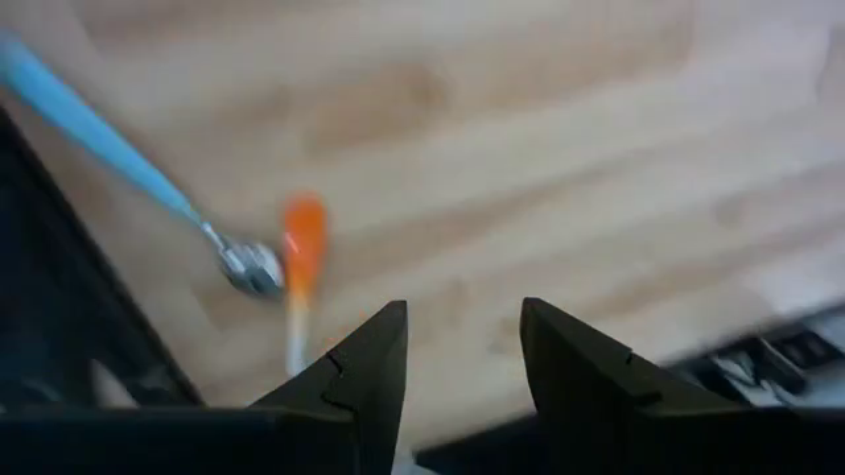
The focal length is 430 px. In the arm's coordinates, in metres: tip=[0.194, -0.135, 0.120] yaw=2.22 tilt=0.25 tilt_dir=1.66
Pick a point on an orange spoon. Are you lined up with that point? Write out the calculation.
Orange spoon: at (304, 244)
Going straight down, the gripper lands at: (393, 164)
Error right in the picture ≈ -0.050 m
Error up in the picture ≈ -0.038 m
Picture right, in the arm's axes = (cos(yaw), sin(yaw)) = (cos(2.22), sin(2.22)) = (-0.605, 0.797)
Picture up, in the arm's axes = (-sin(yaw), cos(yaw)) = (-0.797, -0.605)
Move = error right × picture right + error up × picture up = -0.050 × (-0.605, 0.797) + (-0.038) × (-0.797, -0.605) = (0.061, -0.017) m
Target = tip + move = (0.194, -0.135) + (0.061, -0.017) = (0.255, -0.152) m
Length of the move = √(0.061² + (-0.017)²) = 0.063 m
Lined up (within 0.02 m)? 0.063 ≥ 0.02, so no
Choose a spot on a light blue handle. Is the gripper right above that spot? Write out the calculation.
Light blue handle: at (42, 90)
Going straight down, the gripper lands at: (393, 164)
Error right in the picture ≈ -0.143 m
Error up in the picture ≈ 0.043 m
Picture right, in the arm's axes = (cos(yaw), sin(yaw)) = (cos(2.22), sin(2.22)) = (-0.605, 0.797)
Picture up, in the arm's axes = (-sin(yaw), cos(yaw)) = (-0.797, -0.605)
Move = error right × picture right + error up × picture up = -0.143 × (-0.605, 0.797) + 0.043 × (-0.797, -0.605) = (0.052, -0.140) m
Target = tip + move = (0.194, -0.135) + (0.052, -0.140) = (0.246, -0.275) m
Length of the move = √(0.052² + (-0.140)²) = 0.149 m
Lined up (within 0.02 m)? 0.149 ≥ 0.02, so no
